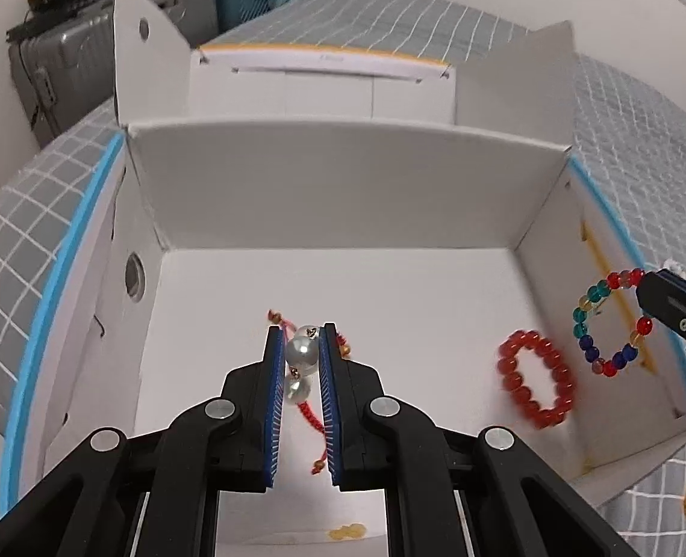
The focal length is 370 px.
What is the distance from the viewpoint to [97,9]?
0.434 meters

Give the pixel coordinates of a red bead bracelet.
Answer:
[538,380]

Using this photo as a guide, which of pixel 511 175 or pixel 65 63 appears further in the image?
pixel 65 63

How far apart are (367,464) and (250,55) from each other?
0.446 metres

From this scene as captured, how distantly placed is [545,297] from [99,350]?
33.3 centimetres

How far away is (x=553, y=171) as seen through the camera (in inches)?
10.16

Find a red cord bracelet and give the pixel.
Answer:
(306,407)

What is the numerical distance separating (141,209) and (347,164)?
14.6cm

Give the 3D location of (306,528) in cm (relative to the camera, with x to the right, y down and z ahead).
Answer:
(-1.7, 14.8, 18.1)

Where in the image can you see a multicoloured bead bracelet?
[610,323]

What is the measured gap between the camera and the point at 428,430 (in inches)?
2.74

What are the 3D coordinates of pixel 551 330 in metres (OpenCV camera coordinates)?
(0.179, 0.047, 0.280)

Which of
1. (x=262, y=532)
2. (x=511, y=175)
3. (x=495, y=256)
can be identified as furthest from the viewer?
(x=495, y=256)

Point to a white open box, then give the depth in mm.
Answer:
[339,181], 249 mm

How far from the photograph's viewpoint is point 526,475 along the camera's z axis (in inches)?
2.22

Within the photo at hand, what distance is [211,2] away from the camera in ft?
2.077

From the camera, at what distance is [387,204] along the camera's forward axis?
0.891ft

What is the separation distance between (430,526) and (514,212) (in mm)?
296

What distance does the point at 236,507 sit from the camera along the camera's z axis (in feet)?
0.597

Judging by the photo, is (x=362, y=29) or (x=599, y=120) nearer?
(x=599, y=120)

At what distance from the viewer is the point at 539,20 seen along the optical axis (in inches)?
32.26
